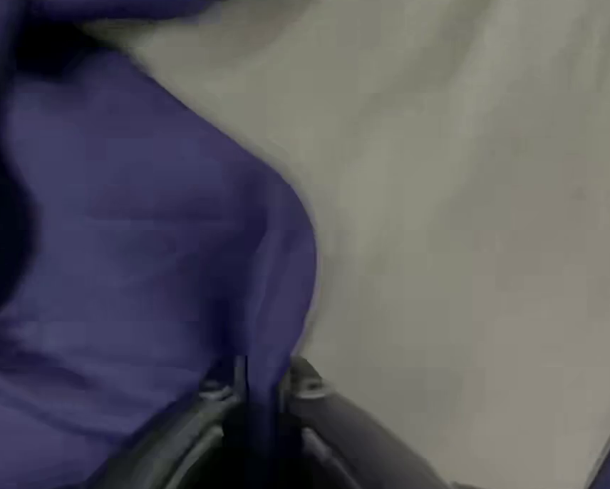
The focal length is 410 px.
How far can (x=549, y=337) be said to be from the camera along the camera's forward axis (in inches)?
5.22

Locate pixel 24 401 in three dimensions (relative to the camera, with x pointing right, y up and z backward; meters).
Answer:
(-0.085, -0.052, -0.101)

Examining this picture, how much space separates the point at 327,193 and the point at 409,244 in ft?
0.103

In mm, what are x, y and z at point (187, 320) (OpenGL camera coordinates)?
(-33, -22, -111)

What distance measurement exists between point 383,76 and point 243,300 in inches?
3.46

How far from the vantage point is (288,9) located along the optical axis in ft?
0.421

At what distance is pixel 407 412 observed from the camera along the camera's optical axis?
0.127 m

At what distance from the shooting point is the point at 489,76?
0.135 meters

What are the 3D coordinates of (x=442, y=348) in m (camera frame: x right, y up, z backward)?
(0.046, -0.035, -0.129)

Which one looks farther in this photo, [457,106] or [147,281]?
[457,106]

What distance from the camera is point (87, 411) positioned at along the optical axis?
10.6 centimetres

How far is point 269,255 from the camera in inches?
4.49

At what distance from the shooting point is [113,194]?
0.105 meters

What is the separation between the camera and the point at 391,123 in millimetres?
130

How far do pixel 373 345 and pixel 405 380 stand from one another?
0.055ft

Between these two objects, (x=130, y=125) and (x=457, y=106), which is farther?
(x=457, y=106)

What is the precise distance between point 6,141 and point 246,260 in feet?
0.273

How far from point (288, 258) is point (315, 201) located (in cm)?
2.3

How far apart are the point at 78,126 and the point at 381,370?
120 millimetres

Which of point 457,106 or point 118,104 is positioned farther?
point 457,106

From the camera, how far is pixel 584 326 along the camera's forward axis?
134mm
